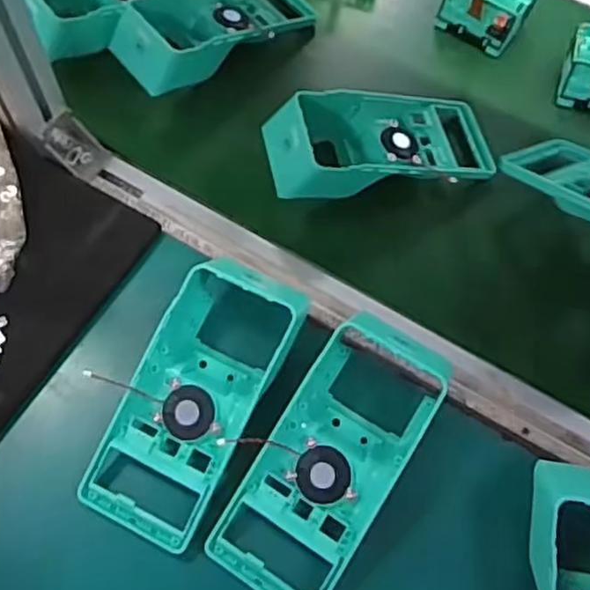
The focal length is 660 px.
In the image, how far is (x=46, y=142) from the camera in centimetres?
52.7

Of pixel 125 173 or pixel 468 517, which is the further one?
pixel 125 173

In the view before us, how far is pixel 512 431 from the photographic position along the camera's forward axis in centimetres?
47.2

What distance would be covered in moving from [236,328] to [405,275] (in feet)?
0.481

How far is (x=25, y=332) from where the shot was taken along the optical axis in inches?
18.96

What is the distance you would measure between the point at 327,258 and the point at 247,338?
10.6 cm

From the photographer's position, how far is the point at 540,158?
552 mm

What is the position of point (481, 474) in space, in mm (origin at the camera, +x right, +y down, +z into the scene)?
(123, 118, 442)

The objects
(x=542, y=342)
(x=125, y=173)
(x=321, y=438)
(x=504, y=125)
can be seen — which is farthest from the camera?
(x=504, y=125)

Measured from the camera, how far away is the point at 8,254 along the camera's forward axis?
1.625 feet

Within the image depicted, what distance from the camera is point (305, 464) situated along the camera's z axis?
1.419 ft

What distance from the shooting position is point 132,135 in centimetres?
57.3

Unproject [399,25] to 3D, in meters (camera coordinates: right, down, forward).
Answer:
(0.105, -0.271, 0.654)

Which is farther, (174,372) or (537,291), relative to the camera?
(537,291)

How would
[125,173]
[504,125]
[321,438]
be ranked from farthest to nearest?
1. [504,125]
2. [125,173]
3. [321,438]

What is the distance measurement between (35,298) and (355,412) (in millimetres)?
248

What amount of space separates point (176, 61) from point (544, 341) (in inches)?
14.96

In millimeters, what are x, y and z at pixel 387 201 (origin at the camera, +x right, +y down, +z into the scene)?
(80, -81, 567)

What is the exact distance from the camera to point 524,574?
1.410ft

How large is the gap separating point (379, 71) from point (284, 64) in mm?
93

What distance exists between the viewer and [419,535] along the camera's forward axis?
1.482ft

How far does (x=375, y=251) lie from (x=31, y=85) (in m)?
0.299

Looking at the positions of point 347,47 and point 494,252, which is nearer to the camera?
point 494,252
